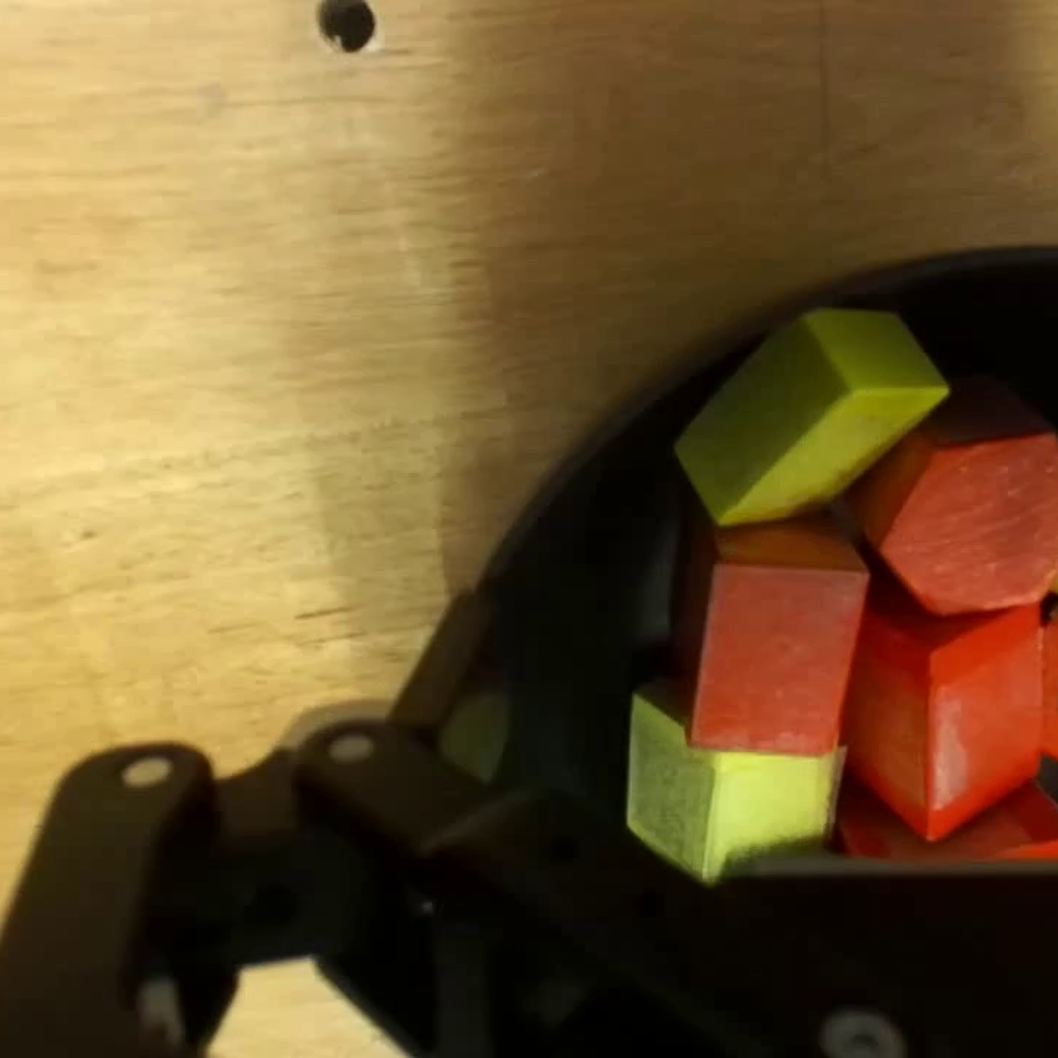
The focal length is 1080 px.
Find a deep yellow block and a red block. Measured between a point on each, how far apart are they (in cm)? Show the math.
Deep yellow block: pixel (835, 387), depth ≈ 16.3 cm
Red block: pixel (972, 501), depth ≈ 18.2 cm
Gap across the image ≈ 3.2 cm
Depth gap = 18.2 - 16.3 = 1.9 cm
Total distance = sqrt(gap across the image^2 + depth gap^2) = sqrt(3.2^2 + 1.9^2) = 3.7 cm
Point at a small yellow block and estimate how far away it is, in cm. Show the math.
Pixel: (723, 805)
Opposite edges: (629, 758), (826, 836)
Apparent size = sqrt((826 - 629)^2 + (836 - 758)^2) = 212 px
Actual size ≈ 4.1 cm
Distance = focal length * actual size / apparent size = 1080 * 4.1 / 212 = 20.9 cm
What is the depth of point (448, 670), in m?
0.128
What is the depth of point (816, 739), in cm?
19.4
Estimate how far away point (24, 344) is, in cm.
19.8
